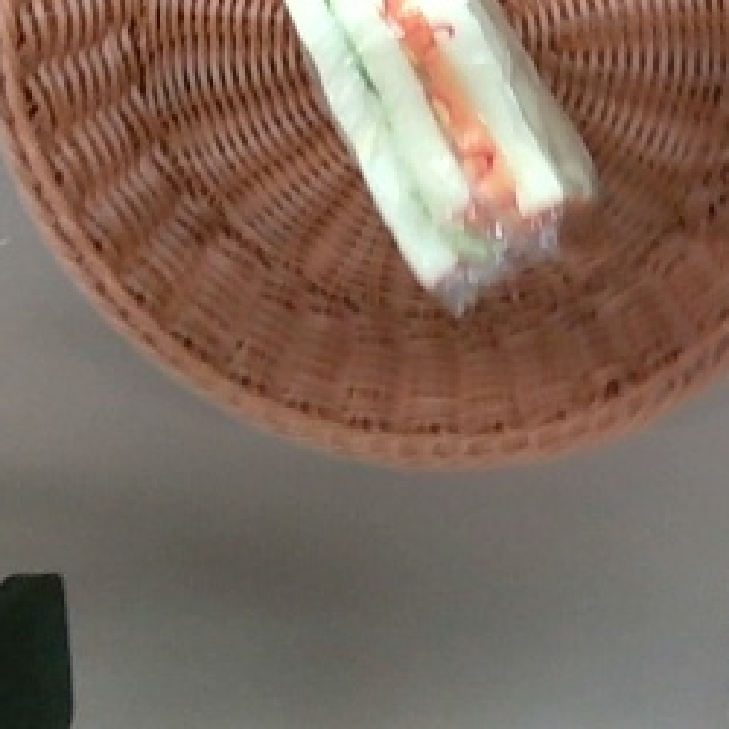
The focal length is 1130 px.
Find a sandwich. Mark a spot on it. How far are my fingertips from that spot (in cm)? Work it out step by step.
Where the fingertips would meet: pixel (411, 593), depth ≈ 16.3 cm
Sandwich: pixel (465, 144), depth ≈ 30.4 cm
Ahead = object depth - fingertip depth = 30.4 - 16.3 = 14.1 cm
Right of the fingertips ≈ 0.4 cm
Down from the fingertips ≈ -7.6 cm
Distance = √(ahead² + right² + down²) = √(14.1² + 0.4² + (-7.6)²) = 16.0 cm
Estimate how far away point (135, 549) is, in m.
0.491
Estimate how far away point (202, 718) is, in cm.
52.0
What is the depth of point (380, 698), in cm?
51.1
